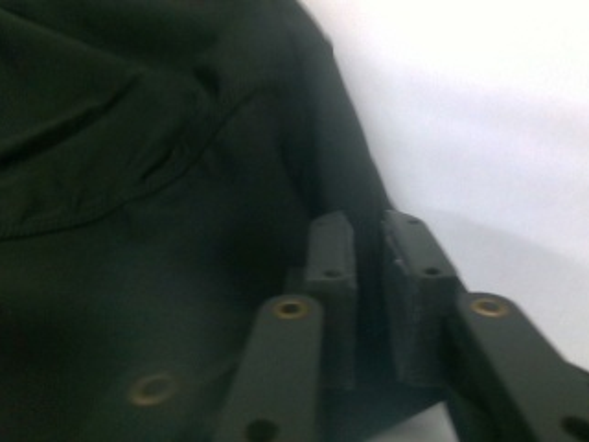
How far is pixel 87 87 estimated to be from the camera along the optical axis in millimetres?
189

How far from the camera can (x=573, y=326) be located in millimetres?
114

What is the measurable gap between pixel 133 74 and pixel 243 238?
4.00 inches

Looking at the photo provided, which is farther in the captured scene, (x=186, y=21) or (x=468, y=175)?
(x=186, y=21)

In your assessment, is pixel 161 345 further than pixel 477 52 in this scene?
No

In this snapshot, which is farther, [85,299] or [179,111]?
[179,111]

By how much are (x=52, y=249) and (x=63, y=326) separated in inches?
1.31

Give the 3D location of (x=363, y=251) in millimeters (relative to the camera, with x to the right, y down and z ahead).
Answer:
(20, 9, 115)

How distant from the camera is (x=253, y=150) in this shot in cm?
16.1

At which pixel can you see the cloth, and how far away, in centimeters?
[122,185], 16.5 centimeters

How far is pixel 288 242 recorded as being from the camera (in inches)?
5.66

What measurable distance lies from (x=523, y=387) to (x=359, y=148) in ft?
0.35

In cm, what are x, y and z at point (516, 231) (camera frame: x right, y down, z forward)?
(7.5, 0.3, 12.8)

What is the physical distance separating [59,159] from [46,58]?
5.9cm

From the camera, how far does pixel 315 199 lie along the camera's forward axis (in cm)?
14.5

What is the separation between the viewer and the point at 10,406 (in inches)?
4.61

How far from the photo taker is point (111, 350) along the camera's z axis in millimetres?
123

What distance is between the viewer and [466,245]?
0.13 metres
